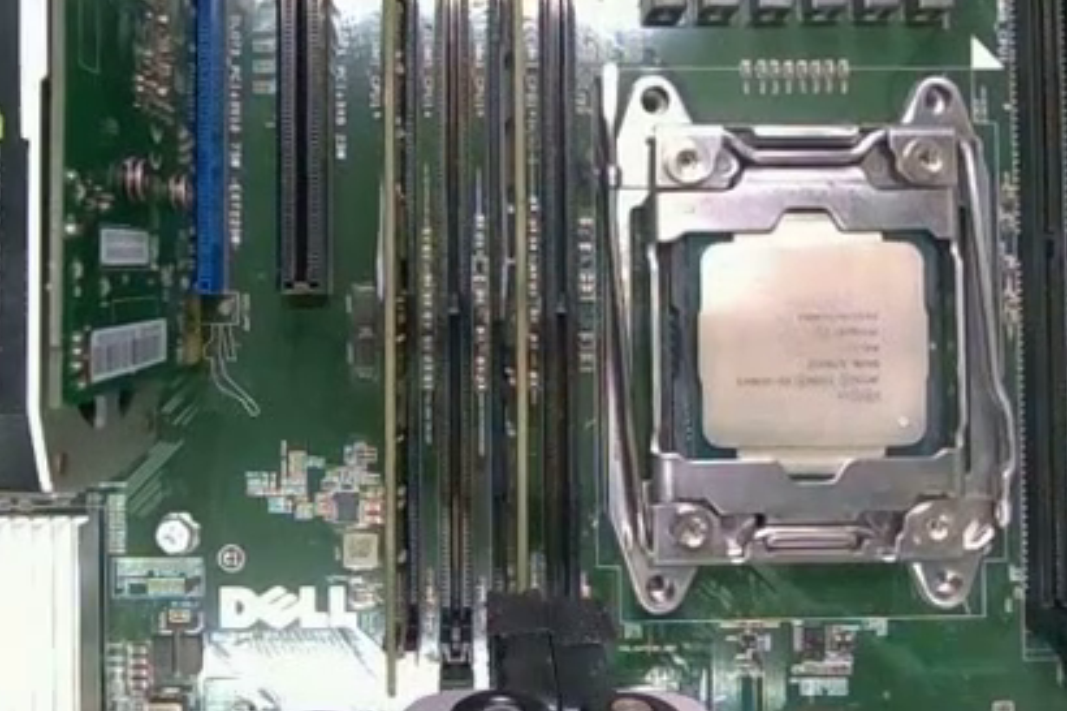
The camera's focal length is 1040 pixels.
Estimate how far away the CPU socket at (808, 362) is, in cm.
19.7
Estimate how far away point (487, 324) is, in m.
0.197
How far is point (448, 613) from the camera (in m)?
0.194
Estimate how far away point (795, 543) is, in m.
0.194
